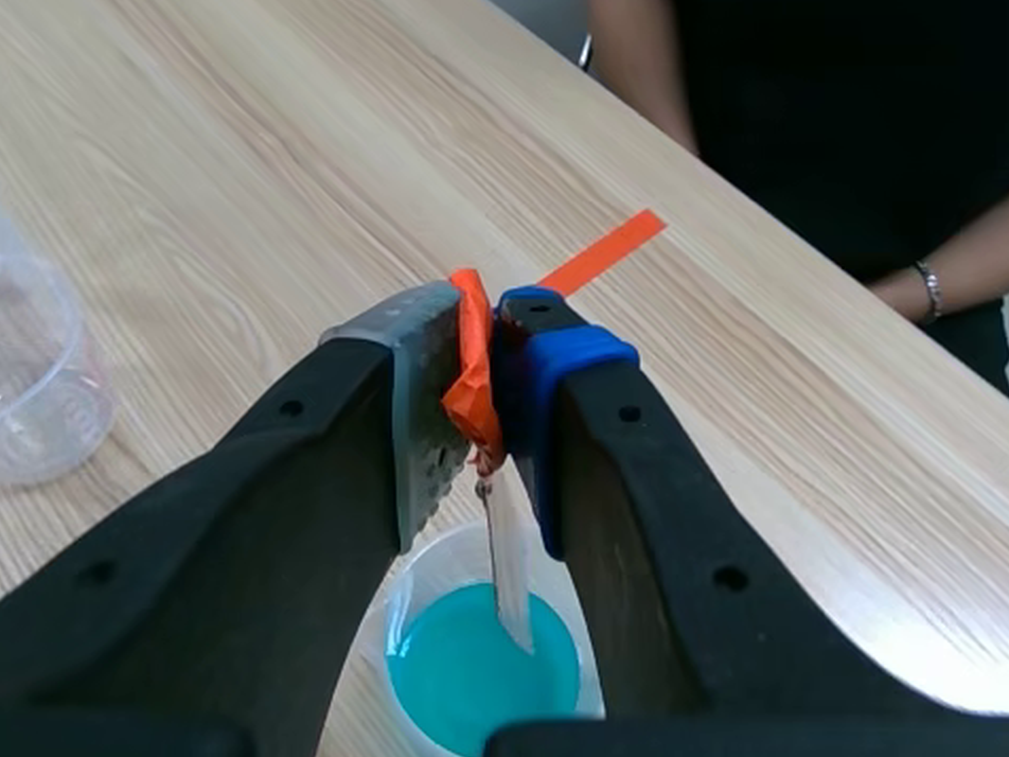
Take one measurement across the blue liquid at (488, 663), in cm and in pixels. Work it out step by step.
Real size: about 7.7 cm
Endpoints: (404, 705), (564, 627)
Size in the image = sqrt((564 - 404)^2 + (705 - 627)^2) = 178 px
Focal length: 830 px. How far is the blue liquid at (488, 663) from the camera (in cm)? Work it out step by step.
Distance = focal length * real size / size in the image = 830 * 7.7 / 178 = 35.9 cm
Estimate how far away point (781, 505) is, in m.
0.45
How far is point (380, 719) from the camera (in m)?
0.37
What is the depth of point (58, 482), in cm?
41.9
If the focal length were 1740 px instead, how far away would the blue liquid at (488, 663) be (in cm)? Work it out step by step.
Distance = focal length * real size / size in the image = 1740 * 7.7 / 178 = 75.3 cm
